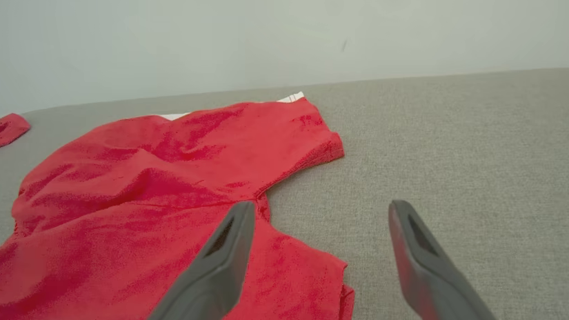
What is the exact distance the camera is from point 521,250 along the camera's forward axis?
0.638ft

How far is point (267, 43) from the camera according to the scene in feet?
2.002

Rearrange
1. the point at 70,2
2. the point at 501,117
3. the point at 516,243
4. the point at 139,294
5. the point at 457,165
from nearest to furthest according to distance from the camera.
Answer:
1. the point at 516,243
2. the point at 139,294
3. the point at 457,165
4. the point at 501,117
5. the point at 70,2

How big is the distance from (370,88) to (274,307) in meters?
0.302

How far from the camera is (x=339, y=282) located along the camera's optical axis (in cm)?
18.5

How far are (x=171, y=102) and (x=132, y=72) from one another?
0.909 ft

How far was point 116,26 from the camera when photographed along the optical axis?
0.662 m

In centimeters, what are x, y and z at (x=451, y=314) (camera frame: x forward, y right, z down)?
(6.4, 3.4, 3.2)

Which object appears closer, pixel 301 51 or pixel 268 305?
pixel 268 305

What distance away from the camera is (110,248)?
26.0 centimetres

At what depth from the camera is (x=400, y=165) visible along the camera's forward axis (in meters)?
0.275

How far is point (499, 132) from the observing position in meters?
0.284

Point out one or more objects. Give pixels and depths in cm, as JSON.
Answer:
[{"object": "garment", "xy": [154, 225], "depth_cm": 27.1}]

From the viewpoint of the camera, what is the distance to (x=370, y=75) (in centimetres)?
59.7

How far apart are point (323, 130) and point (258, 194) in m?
0.095

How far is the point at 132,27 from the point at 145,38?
0.028m

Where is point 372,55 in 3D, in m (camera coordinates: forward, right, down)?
(0.574, 0.152, -0.180)

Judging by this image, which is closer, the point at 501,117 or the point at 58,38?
the point at 501,117
